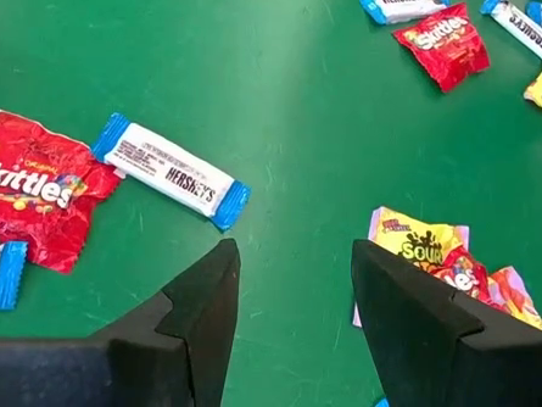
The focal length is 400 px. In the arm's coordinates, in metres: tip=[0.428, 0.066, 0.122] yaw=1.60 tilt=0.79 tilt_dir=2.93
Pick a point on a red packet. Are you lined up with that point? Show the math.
Red packet: pixel (18, 194)
Spot straight below the gripper: (230, 312)
Offset right in the image: about -0.117 m
Offset up in the image: about 0.054 m
Image right, in the arm's axes = (cos(yaw), sin(yaw)) = (cos(1.60), sin(1.60)) = (-0.029, 1.000)
Image up, in the arm's axes = (-sin(yaw), cos(yaw)) = (-1.000, -0.029)
Move = offset right * image right + offset up * image up = -0.117 * (-0.029, 1.000) + 0.054 * (-1.000, -0.029) = (-0.051, -0.119) m
New position = tip + move = (0.428, 0.066) + (-0.051, -0.119) = (0.377, -0.053) m
Distance to move = sqrt((-0.051)^2 + (-0.119)^2) = 0.129 m
Lined up (within 0.02 m)? 0.129 >= 0.02, so no
